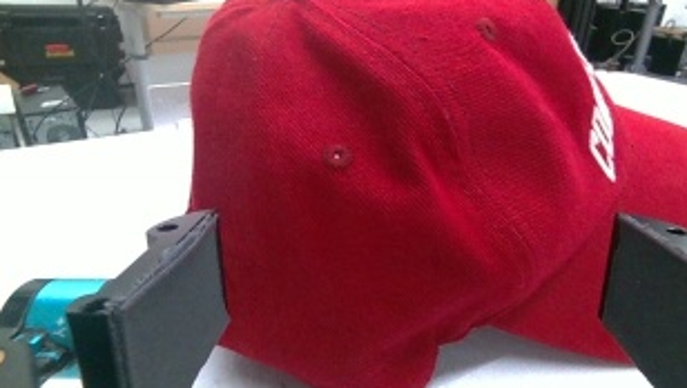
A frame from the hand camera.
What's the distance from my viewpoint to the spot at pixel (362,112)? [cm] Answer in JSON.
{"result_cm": 13.6}
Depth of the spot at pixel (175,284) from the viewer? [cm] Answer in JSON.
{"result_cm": 8.1}
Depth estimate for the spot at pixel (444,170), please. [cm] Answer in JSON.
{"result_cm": 13.6}
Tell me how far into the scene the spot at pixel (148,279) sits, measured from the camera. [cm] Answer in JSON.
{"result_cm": 7.4}
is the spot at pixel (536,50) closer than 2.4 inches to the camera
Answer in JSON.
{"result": false}
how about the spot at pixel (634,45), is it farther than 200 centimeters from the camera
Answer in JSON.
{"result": true}
